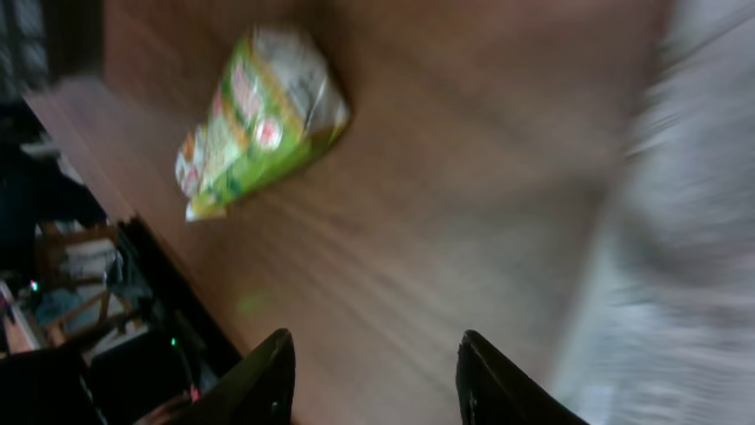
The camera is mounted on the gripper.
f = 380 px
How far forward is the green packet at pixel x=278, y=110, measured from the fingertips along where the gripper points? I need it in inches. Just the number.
4
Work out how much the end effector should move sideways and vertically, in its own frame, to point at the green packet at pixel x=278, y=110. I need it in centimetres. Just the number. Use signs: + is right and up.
-4, 4
